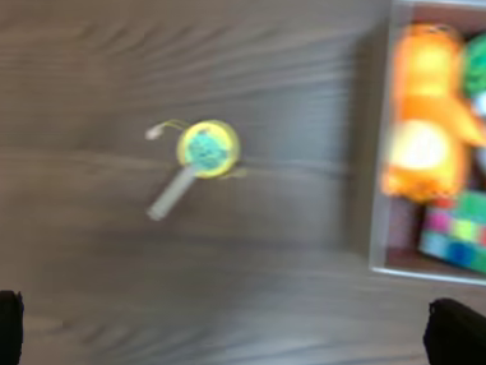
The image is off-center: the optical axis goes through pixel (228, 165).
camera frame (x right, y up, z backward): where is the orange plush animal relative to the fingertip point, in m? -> (0.154, 0.061, -0.208)
